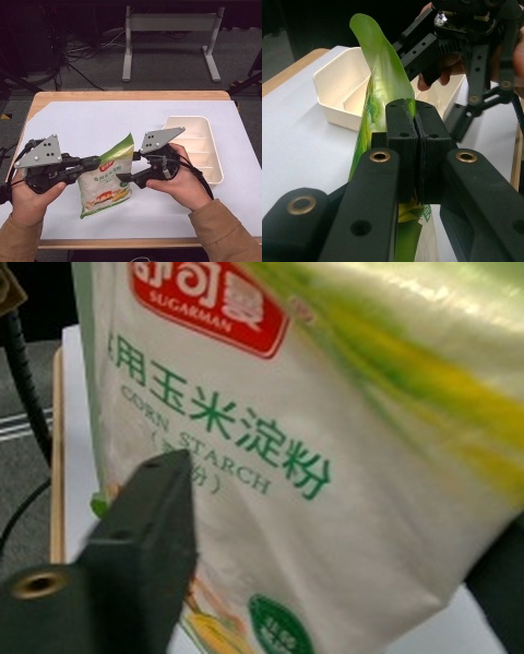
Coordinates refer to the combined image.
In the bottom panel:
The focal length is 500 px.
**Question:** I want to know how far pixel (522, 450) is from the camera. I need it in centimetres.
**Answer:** 6

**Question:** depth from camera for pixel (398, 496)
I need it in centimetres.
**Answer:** 8

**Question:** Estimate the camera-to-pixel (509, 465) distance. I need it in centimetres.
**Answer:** 6

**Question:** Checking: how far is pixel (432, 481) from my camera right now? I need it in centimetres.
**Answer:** 7

